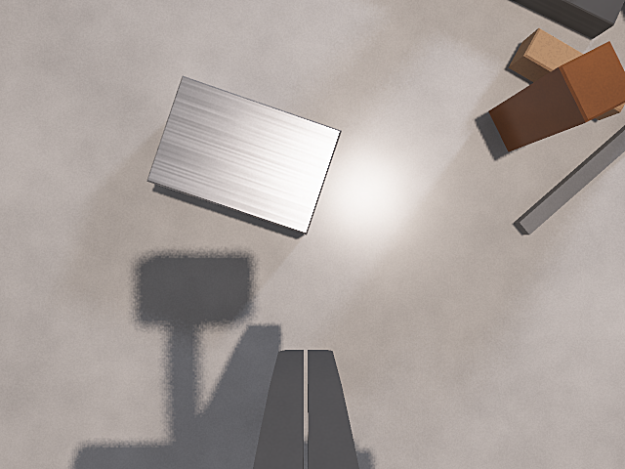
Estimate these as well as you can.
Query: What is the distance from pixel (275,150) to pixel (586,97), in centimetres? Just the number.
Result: 12.2
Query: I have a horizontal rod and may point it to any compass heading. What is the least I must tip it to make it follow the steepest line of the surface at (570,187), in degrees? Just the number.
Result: 1
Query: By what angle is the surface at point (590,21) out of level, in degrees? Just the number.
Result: 90
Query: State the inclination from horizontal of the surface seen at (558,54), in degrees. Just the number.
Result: 0
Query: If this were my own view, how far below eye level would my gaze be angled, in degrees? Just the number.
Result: 88
